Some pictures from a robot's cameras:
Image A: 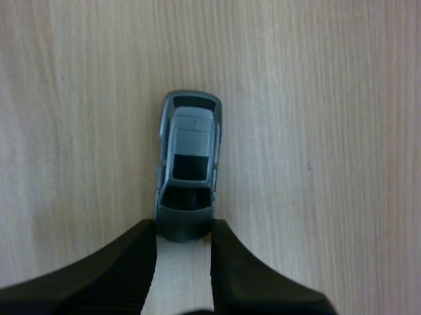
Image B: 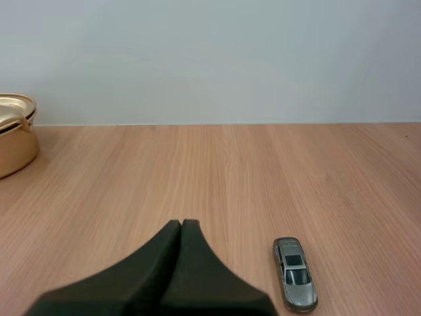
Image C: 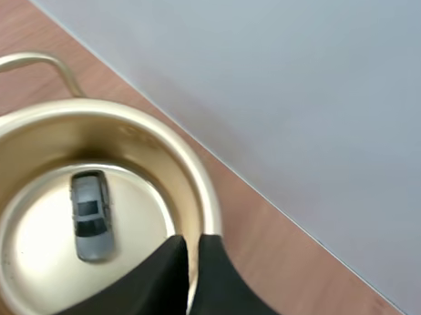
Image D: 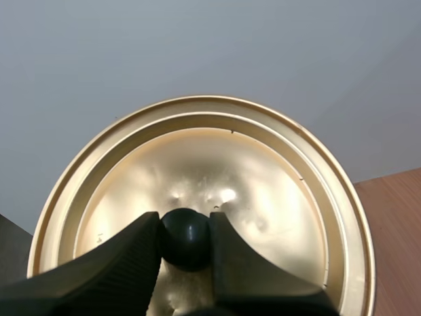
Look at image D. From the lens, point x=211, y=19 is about 0.30 m away.
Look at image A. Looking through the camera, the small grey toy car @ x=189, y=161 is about 0.11 m away.
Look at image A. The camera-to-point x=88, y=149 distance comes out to 0.12 m.
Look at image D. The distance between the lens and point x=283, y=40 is 0.33 m.
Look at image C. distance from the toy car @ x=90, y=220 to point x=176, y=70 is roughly 0.13 m
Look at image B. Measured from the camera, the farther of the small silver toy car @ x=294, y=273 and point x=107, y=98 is point x=107, y=98.
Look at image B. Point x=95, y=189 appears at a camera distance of 0.33 m.
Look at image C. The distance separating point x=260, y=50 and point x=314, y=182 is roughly 0.10 m.
